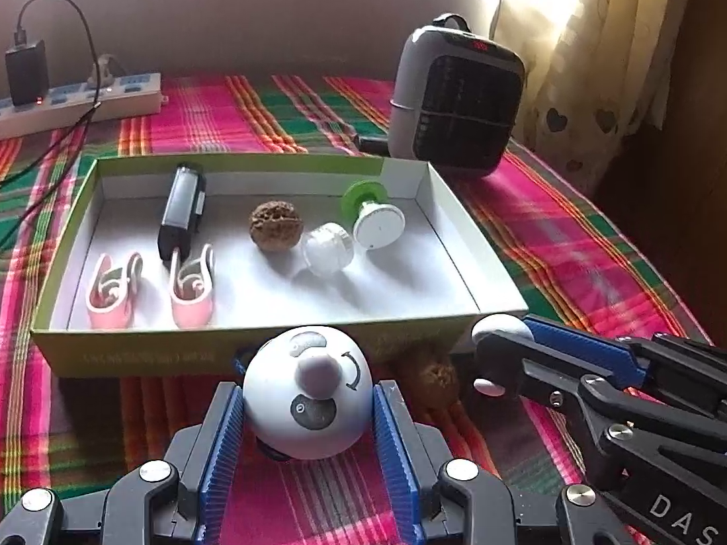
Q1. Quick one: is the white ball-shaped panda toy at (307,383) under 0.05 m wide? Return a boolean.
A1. True

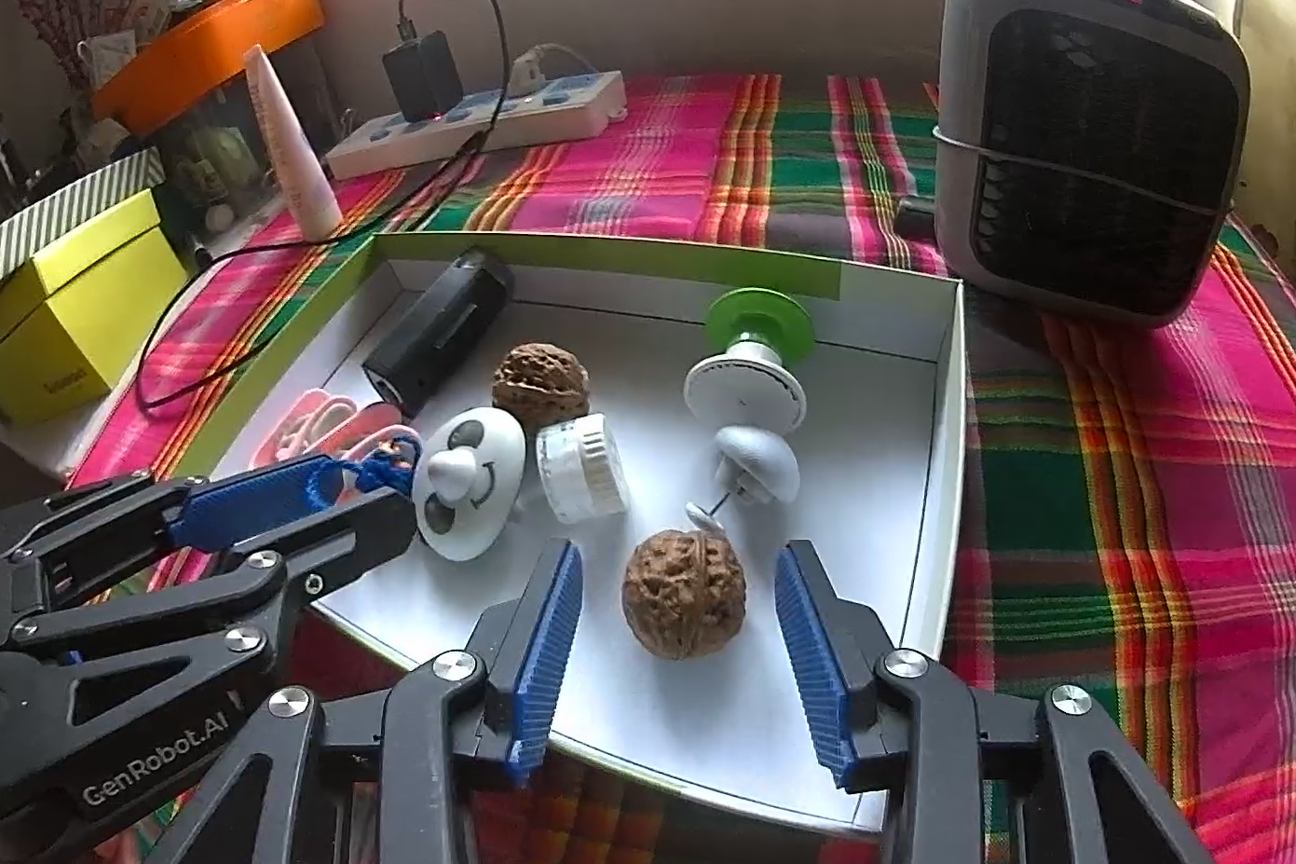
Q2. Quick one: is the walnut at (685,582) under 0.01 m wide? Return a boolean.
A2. False

